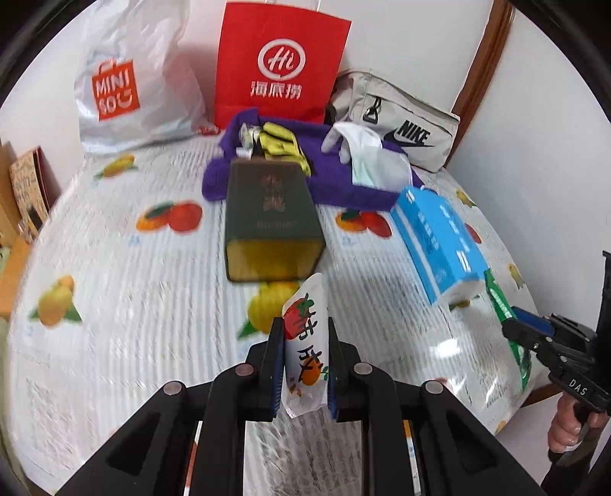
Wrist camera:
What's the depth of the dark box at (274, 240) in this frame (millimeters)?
172 mm
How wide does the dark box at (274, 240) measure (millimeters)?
75 mm
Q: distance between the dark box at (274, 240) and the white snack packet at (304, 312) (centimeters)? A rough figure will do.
8 cm
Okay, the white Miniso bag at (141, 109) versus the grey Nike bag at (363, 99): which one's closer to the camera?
The white Miniso bag
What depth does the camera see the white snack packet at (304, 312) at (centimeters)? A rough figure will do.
11 cm
